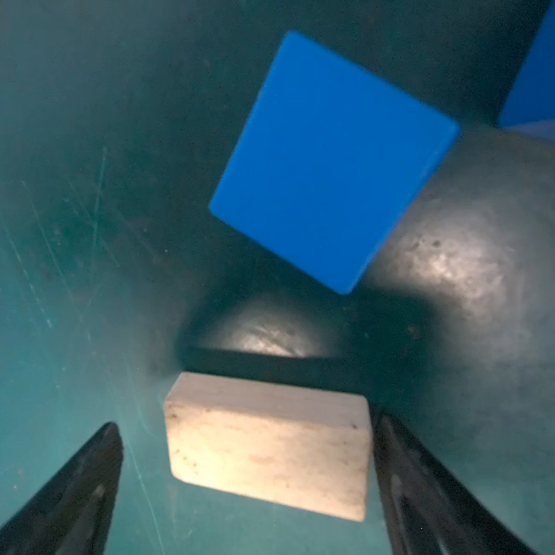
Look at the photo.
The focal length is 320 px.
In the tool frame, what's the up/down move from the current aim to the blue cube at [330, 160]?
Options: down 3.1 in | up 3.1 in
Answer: up 3.1 in
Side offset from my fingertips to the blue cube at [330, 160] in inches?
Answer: Right 0.6 in.
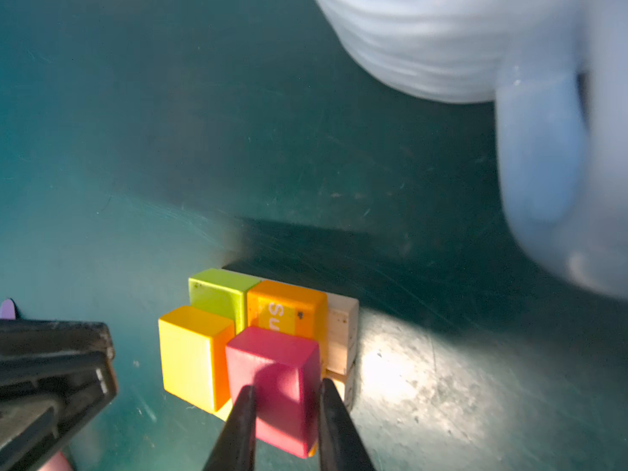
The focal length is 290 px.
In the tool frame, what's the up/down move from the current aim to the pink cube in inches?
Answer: Up 0.5 in.
